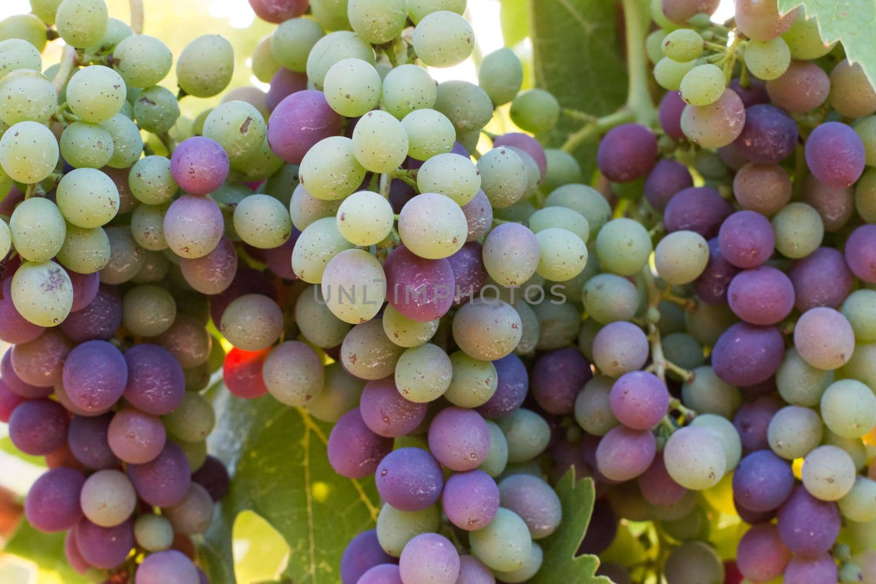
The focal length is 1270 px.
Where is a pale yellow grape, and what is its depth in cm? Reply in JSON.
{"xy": [354, 285], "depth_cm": 24.4}
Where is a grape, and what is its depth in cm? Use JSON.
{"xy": [205, 65], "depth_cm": 29.1}
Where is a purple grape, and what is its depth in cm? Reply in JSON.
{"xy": [94, 376], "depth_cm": 27.4}
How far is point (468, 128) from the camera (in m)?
0.28
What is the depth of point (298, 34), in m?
0.30
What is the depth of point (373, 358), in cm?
26.7
